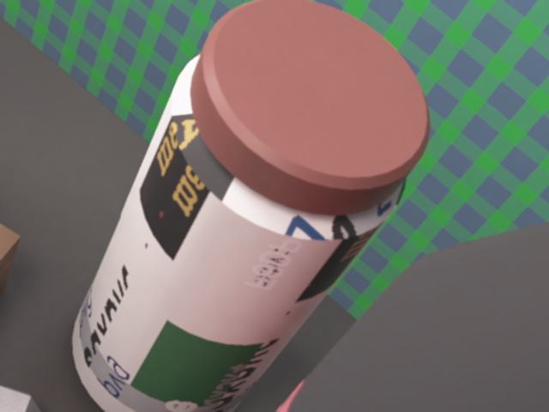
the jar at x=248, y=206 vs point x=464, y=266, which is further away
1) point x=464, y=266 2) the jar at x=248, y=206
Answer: 2) the jar at x=248, y=206
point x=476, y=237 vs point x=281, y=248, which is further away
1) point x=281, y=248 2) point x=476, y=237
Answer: 2) point x=476, y=237
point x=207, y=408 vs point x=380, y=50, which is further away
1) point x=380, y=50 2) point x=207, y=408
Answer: 2) point x=207, y=408
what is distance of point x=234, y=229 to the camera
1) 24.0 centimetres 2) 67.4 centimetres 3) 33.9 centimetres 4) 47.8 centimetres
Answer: 1) 24.0 centimetres
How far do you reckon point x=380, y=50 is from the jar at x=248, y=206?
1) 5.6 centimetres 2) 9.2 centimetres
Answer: 1) 5.6 centimetres
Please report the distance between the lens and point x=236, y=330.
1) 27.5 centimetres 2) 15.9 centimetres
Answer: 1) 27.5 centimetres
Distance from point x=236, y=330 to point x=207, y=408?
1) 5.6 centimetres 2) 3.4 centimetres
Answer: 1) 5.6 centimetres
